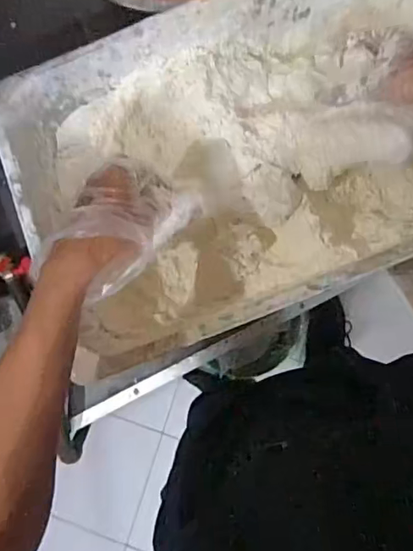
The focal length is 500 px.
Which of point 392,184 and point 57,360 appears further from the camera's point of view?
point 392,184

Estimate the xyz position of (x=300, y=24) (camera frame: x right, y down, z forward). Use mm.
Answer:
(116, -308, 582)

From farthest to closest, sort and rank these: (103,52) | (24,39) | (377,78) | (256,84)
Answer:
(24,39) → (256,84) → (103,52) → (377,78)

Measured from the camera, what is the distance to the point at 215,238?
57.2 centimetres

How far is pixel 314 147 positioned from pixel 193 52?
0.583 ft

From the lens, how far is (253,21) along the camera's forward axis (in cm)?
54.6

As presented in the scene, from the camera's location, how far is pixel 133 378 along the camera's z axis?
2.102 ft

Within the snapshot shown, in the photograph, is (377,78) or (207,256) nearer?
(377,78)

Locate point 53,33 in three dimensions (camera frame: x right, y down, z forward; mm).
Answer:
(-209, -333, 664)

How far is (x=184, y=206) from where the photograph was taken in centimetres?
48.9

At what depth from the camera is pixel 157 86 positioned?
583 millimetres

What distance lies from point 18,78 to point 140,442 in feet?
3.95

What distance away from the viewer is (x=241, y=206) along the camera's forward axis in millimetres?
544

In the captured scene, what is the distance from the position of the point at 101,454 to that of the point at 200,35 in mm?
1281

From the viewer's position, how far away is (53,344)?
386 millimetres

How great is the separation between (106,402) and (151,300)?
148mm

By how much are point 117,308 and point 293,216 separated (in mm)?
222

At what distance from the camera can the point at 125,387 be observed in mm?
643

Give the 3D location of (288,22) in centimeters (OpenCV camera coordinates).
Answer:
(9.8, -30.5, 57.1)

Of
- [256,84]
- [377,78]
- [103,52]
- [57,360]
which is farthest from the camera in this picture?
[256,84]

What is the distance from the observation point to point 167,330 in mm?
566

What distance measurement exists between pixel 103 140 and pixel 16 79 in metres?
0.12

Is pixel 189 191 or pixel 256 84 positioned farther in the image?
pixel 256 84
